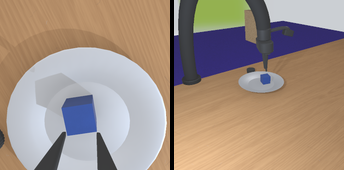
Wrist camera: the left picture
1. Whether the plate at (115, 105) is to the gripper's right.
Yep
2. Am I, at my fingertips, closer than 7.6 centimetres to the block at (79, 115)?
Yep
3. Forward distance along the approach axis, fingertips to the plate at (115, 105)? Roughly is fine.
7 centimetres
